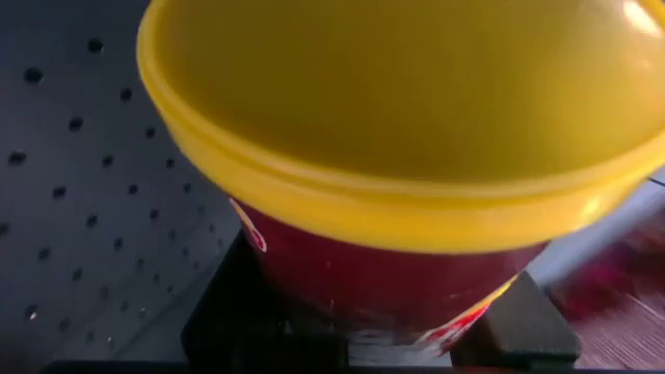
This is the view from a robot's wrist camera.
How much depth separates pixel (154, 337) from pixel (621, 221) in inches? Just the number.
3.3
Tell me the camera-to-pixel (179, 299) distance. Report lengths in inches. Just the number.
9.8
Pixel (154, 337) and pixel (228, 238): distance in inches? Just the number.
3.3
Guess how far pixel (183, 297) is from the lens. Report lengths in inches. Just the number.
9.9
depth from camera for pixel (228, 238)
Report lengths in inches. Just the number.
10.7
